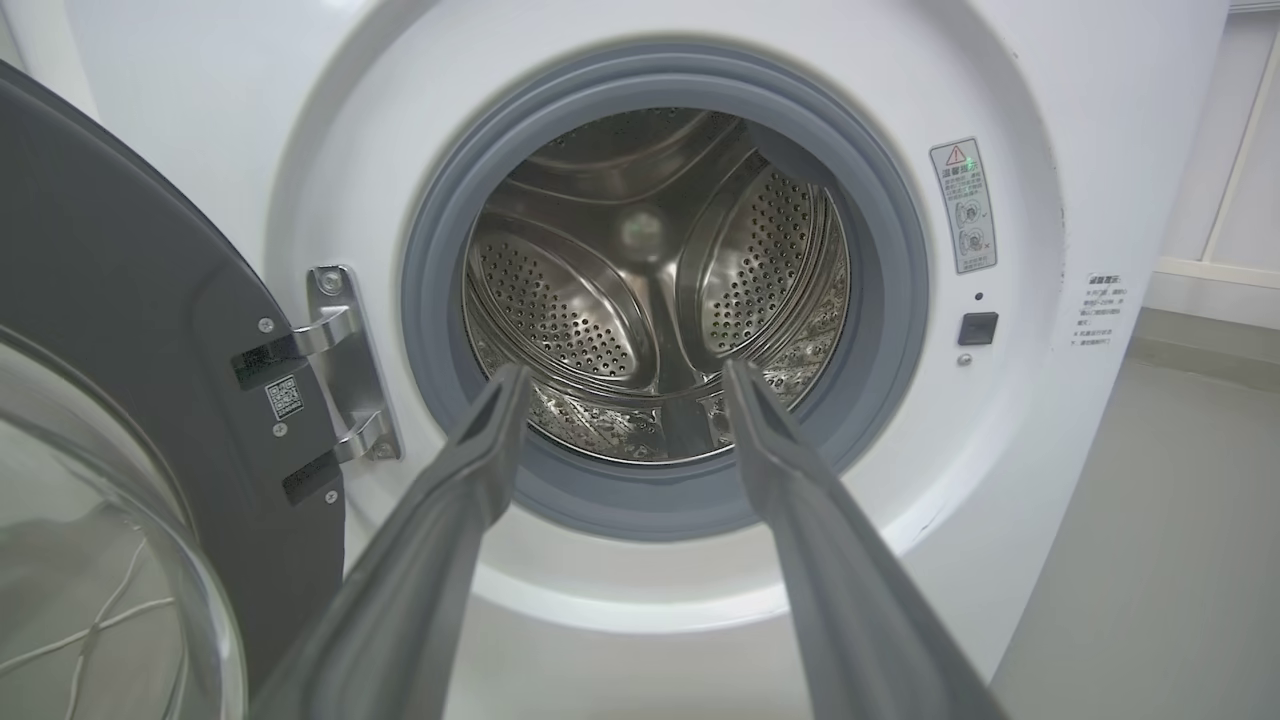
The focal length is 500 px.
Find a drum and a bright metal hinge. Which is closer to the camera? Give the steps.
Drum: at (590, 301), depth ≈ 72.1 cm
Bright metal hinge: at (340, 351), depth ≈ 32.1 cm
Depths: 32.1 < 72.1
Closer: bright metal hinge
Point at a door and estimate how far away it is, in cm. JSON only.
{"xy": [121, 330], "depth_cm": 20.0}
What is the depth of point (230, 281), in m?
0.24
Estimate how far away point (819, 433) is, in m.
0.38
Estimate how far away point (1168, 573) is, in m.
0.66
